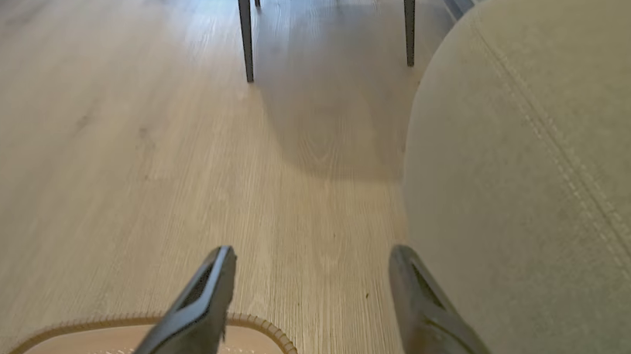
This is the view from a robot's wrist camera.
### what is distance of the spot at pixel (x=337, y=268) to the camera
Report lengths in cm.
It's 55.1 cm away.

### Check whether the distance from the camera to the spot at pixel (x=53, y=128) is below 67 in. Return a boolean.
true

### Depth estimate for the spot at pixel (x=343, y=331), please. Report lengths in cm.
Roughly 48.4 cm from the viewpoint.

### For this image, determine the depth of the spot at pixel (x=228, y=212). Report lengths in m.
It's 0.649 m away.

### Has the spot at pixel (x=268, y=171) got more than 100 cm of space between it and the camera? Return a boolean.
false

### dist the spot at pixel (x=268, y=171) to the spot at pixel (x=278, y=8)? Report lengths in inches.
Around 29.0 in, point to point.

